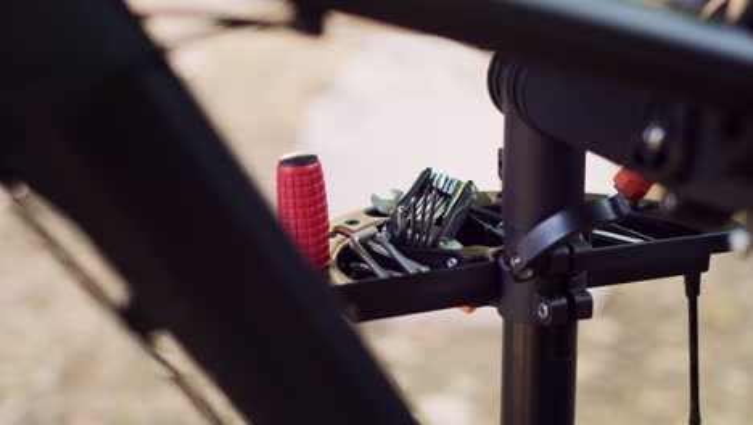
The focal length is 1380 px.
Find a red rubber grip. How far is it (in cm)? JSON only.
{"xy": [304, 206], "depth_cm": 115.7}
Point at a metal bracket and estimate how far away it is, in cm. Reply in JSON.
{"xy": [565, 231], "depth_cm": 100.9}
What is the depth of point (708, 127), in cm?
71.3
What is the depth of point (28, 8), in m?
0.652
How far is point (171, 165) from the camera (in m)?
0.675
